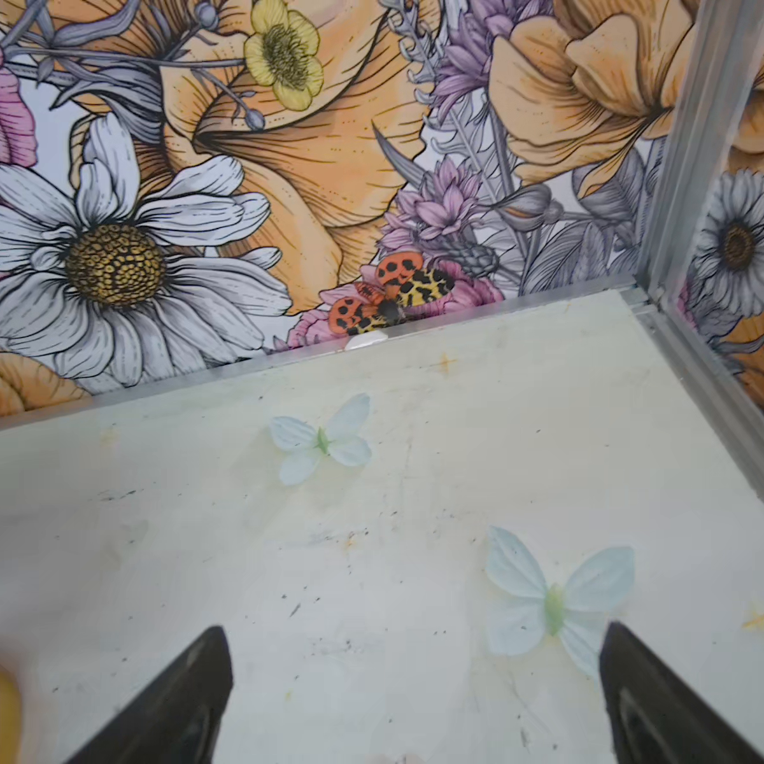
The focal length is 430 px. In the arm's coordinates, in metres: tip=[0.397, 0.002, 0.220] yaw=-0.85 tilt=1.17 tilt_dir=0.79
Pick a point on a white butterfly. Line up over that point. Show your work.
White butterfly: at (568, 611)
Where the gripper would land: (471, 737)
Error right in the image ≈ 0.070 m
Error up in the image ≈ 0.063 m
Image right, in the arm's axes = (cos(yaw), sin(yaw)) = (cos(-0.85), sin(-0.85)) = (0.660, -0.751)
Image up, in the arm's axes = (-sin(yaw), cos(yaw)) = (0.751, 0.660)
Move = error right * image right + error up * image up = 0.070 * (0.660, -0.751) + 0.063 * (0.751, 0.660) = (0.094, -0.011) m
Target = tip + move = (0.397, 0.002) + (0.094, -0.011) = (0.491, -0.009) m
Distance to move = sqrt(0.094^2 + (-0.011)^2) = 0.095 m
Lined up already (within 0.02 m)? 0.095 >= 0.02, so no
